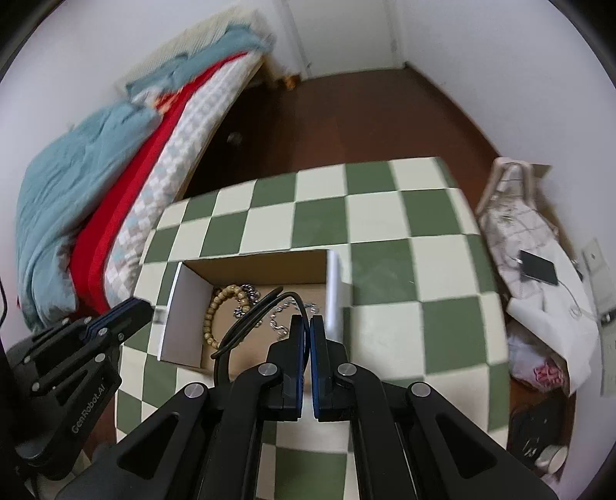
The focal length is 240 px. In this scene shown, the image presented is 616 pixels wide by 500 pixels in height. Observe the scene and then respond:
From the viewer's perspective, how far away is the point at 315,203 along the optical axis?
13.09 inches

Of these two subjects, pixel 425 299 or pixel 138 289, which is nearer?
pixel 425 299

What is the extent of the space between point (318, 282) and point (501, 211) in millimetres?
581

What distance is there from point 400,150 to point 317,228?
91.3 centimetres

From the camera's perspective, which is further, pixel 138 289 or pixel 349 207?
pixel 138 289

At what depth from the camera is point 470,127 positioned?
2.930 ft

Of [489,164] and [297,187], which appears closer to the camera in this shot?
[297,187]

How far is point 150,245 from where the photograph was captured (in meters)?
0.400

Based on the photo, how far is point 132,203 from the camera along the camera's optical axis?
0.464 metres

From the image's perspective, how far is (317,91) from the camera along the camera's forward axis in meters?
1.485

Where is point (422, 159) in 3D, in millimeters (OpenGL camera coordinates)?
(187, 164, -326)

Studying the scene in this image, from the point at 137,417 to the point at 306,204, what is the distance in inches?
17.04

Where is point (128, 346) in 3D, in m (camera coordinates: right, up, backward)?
(-0.309, -0.147, -0.305)

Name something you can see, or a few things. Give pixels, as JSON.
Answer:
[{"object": "wooden bead bracelet", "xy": [208, 317]}]

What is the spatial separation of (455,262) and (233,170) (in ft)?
4.016

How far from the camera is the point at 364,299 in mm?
252

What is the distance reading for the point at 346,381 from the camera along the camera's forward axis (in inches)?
2.84

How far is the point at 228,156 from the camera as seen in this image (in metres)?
1.295
